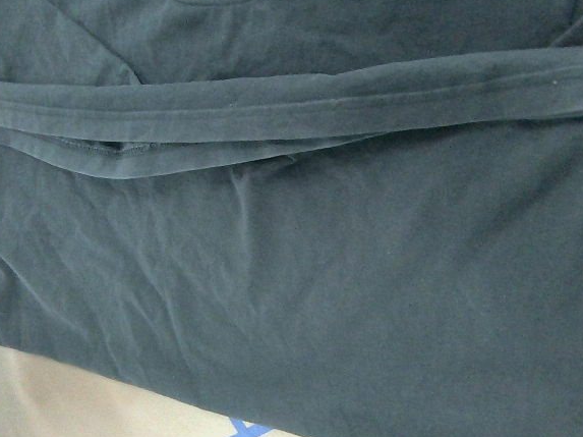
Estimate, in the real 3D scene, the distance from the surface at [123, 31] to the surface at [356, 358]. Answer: 11.3 inches
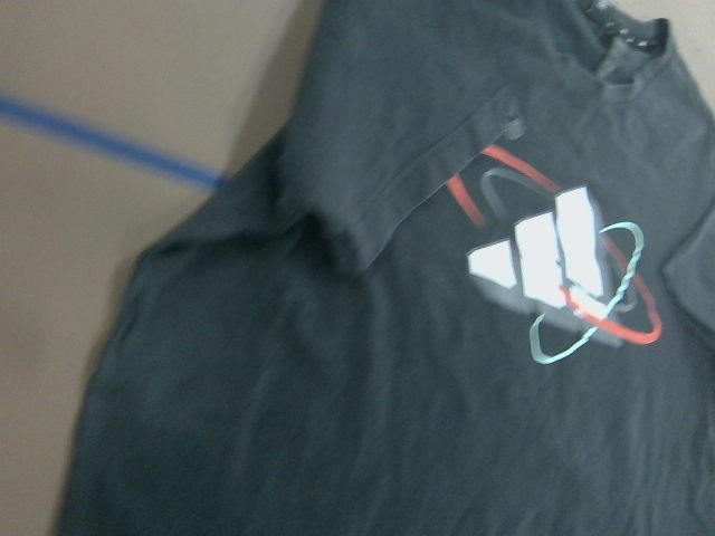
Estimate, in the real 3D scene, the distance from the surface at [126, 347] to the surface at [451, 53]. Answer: 10.2 inches
